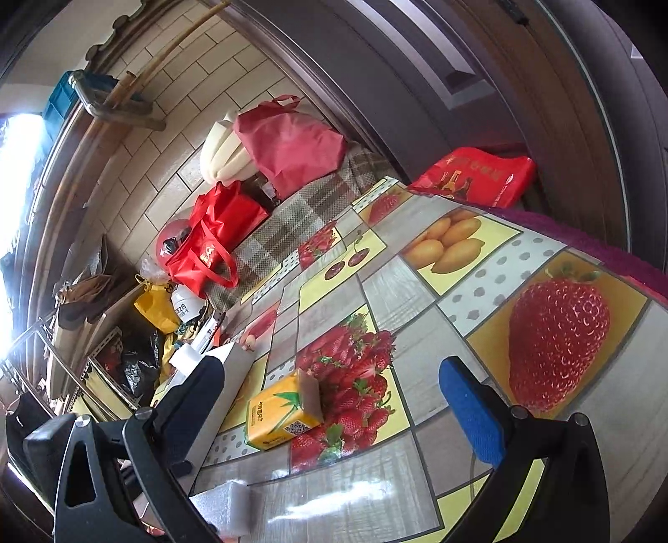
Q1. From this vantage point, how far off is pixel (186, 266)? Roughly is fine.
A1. 78 centimeters

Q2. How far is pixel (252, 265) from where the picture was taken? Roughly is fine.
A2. 79 centimeters

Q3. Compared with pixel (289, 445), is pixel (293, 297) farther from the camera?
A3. Yes

